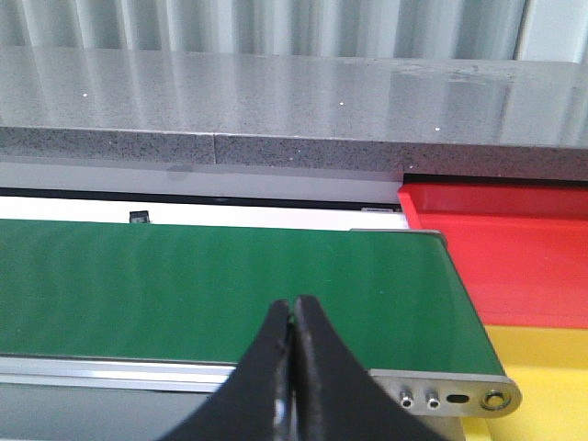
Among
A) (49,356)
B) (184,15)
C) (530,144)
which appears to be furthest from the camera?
(184,15)

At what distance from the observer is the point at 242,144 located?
1.711 feet

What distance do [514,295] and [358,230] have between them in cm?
15.9

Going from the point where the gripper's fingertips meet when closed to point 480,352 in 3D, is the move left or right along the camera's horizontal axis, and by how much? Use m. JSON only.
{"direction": "right", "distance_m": 0.105}

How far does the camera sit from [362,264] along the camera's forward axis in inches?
13.23

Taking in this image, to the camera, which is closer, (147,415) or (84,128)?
(147,415)

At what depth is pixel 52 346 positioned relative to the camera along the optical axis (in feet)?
0.853

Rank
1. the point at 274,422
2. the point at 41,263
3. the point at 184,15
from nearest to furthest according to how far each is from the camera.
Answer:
the point at 274,422 → the point at 41,263 → the point at 184,15

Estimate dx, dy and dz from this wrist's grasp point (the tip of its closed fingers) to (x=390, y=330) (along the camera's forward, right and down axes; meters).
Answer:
(0.157, 0.057, 0.041)

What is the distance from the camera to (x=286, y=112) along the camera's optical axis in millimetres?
599

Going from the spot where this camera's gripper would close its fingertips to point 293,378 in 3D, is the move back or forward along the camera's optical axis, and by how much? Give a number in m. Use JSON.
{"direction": "back", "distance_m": 0.026}

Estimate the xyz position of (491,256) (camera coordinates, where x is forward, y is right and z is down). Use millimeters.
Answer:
(466, 206, 48)

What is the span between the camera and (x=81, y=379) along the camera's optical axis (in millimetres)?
255

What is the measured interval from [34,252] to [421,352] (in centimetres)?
28.6

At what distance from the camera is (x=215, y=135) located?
1.703 ft

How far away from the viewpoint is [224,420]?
65 mm

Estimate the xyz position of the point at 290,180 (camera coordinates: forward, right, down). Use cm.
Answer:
(55.9, 0.0, -3.6)

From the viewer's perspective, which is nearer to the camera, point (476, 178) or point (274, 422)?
point (274, 422)

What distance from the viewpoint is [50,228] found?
377 mm

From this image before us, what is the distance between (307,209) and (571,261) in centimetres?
28.7

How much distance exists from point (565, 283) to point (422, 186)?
177mm

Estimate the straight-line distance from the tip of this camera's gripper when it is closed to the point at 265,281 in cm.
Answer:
20.1

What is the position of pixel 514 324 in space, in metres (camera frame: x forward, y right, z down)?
(0.333, 0.164, 0.084)

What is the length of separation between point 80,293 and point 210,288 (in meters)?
0.085

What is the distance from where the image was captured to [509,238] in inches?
19.63

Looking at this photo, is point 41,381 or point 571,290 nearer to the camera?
point 41,381

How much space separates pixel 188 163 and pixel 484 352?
38.7 cm
